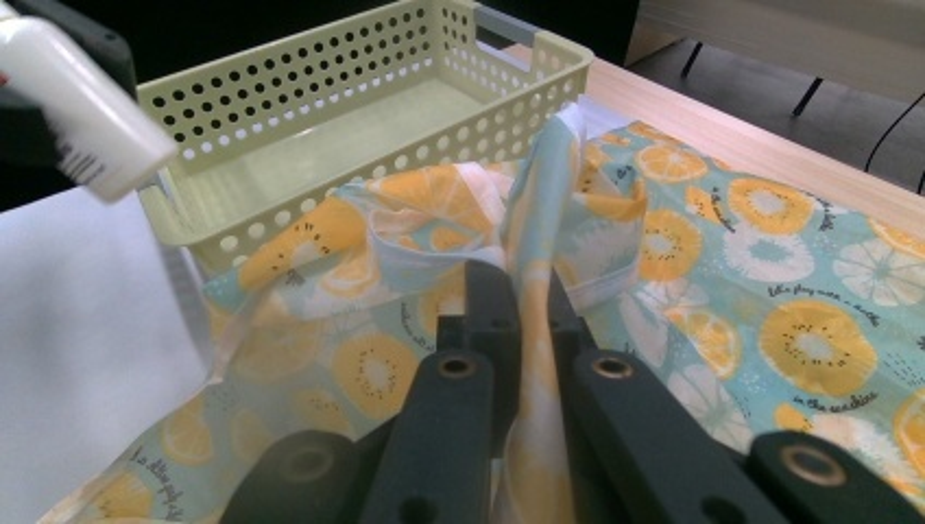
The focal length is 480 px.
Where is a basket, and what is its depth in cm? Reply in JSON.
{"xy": [380, 94], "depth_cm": 47.0}
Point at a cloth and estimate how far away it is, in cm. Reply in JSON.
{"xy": [734, 278], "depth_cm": 26.8}
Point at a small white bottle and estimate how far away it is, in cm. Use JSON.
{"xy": [116, 147], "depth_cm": 14.3}
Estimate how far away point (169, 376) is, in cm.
27.7
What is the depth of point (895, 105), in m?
1.504
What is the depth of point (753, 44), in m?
1.302
